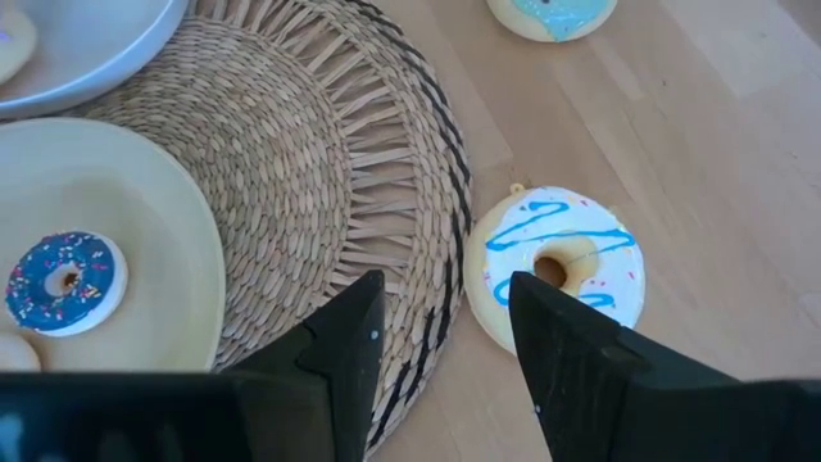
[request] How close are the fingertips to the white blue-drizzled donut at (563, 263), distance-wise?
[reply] It measures 0.107 m.
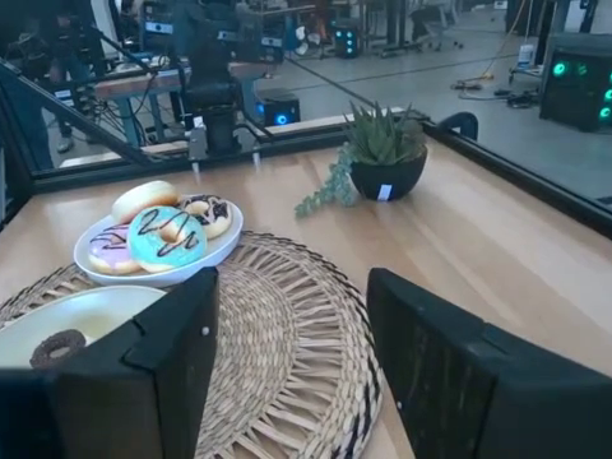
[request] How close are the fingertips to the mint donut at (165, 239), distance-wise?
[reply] It measures 0.334 m.
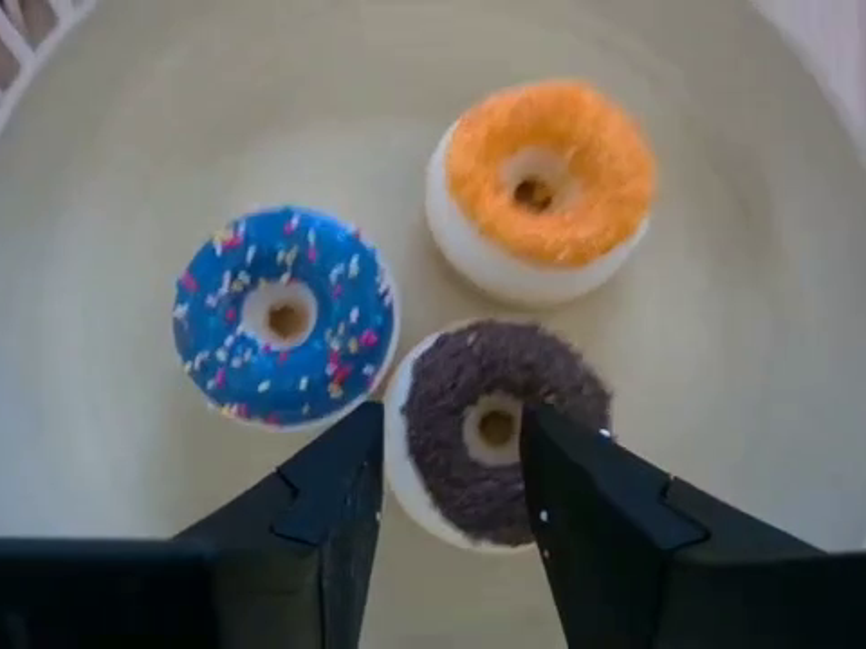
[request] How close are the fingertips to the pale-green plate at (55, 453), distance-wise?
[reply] It measures 0.085 m.
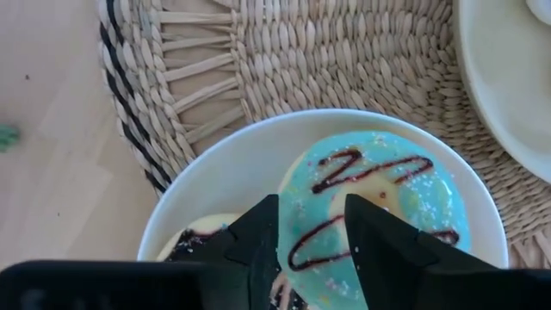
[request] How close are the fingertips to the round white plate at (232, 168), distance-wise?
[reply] It measures 0.046 m.
